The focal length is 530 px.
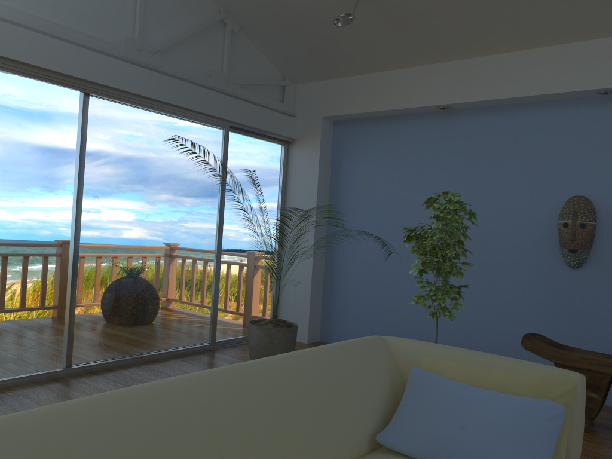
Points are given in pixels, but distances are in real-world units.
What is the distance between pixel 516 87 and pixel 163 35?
2.74 meters

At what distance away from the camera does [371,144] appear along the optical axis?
500 centimetres

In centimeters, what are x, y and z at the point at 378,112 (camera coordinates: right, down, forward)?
(65, -106, 478)

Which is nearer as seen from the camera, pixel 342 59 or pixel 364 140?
pixel 342 59

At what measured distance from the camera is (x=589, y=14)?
138 inches

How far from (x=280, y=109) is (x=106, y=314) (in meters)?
2.53

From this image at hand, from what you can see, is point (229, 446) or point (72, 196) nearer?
point (229, 446)

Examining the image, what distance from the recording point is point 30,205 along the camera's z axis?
336cm

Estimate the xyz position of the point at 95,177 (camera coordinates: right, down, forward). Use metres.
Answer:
(-1.47, -0.36, 3.70)

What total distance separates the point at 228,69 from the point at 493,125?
228cm

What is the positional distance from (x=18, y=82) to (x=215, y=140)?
1.63 metres

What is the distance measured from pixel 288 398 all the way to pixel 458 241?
2.13 metres

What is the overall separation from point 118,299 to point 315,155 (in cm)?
230

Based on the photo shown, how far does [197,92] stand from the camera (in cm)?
429

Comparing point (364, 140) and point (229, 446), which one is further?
point (364, 140)

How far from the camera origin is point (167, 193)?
4187 mm

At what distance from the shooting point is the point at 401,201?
188 inches

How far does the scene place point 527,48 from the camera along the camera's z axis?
3956 millimetres

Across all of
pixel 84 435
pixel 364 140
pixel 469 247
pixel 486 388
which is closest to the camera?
pixel 84 435

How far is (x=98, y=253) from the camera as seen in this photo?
374cm

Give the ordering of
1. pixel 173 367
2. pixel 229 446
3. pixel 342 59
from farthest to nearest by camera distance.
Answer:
1. pixel 342 59
2. pixel 173 367
3. pixel 229 446

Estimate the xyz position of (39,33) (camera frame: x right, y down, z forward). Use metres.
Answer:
(-1.65, -1.21, 3.28)

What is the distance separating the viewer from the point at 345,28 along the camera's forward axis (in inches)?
171
